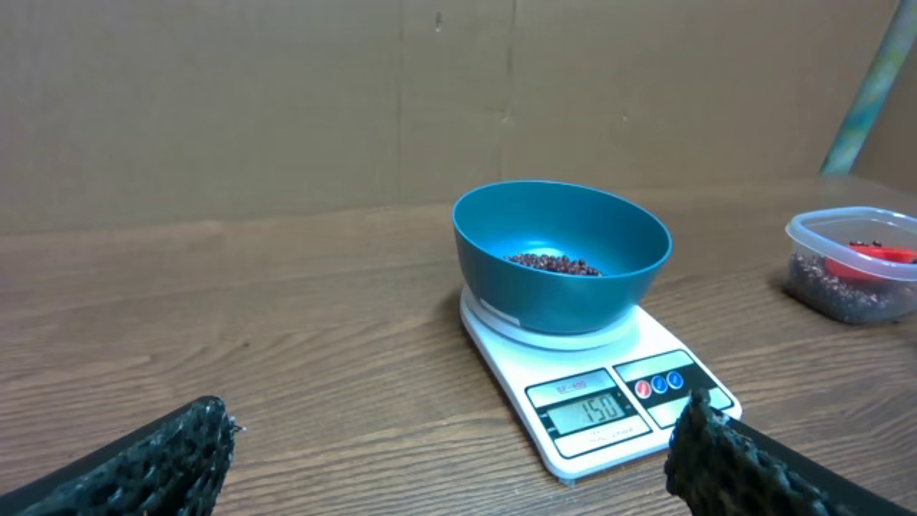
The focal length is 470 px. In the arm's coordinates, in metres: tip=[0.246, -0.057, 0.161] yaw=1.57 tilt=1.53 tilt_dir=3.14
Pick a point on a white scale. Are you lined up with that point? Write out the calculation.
White scale: at (596, 386)
Spot straight below the gripper: below the picture
Error right in the picture ≈ 0.106 m
Error up in the picture ≈ 0.175 m
Picture right, in the arm's axes = (cos(yaw), sin(yaw)) = (cos(1.57), sin(1.57)) = (0.001, 1.000)
Picture up, in the arm's axes = (-sin(yaw), cos(yaw)) = (-1.000, 0.001)
Move = error right * picture right + error up * picture up = 0.106 * (0.001, 1.000) + 0.175 * (-1.000, 0.001) = (-0.175, 0.106) m
Goal = tip + move = (0.246, -0.057) + (-0.175, 0.106) = (0.071, 0.049) m
Distance to move = sqrt((-0.175)^2 + 0.106^2) = 0.205 m
Lined up (within 0.02 m)? 0.205 >= 0.02, so no
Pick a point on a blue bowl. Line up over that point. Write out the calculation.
Blue bowl: at (542, 217)
Spot straight below the gripper: below the picture
Error right in the picture ≈ 0.084 m
Error up in the picture ≈ 0.338 m
Picture right, in the arm's axes = (cos(yaw), sin(yaw)) = (cos(1.57), sin(1.57)) = (0.001, 1.000)
Picture up, in the arm's axes = (-sin(yaw), cos(yaw)) = (-1.000, 0.001)
Move = error right * picture right + error up * picture up = 0.084 * (0.001, 1.000) + 0.338 * (-1.000, 0.001) = (-0.338, 0.084) m
Goal = tip + move = (0.246, -0.057) + (-0.338, 0.084) = (-0.092, 0.027) m
Distance to move = sqrt((-0.338)^2 + 0.084^2) = 0.348 m
Lined up before moving (within 0.02 m)? 0.348 >= 0.02, so no
